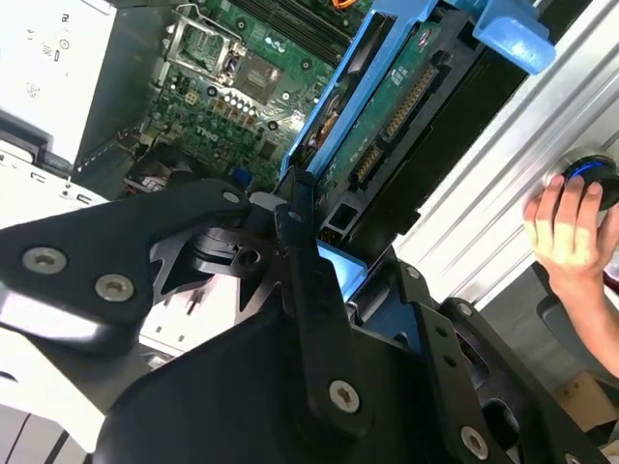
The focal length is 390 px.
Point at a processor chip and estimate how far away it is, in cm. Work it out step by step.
Position in the image: (258, 76)
Edges: (240, 68), (275, 88)
Span in pixels = √((275 - 240)² + (88 - 68)²) = 40 px
Actual span ≈ 4.2 cm
Distance = focal length · actual span / span in pixels = 390 · 4.2 / 40 = 41.0 cm
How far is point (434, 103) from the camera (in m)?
0.109
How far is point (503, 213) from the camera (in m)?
0.505
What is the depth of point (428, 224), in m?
0.518
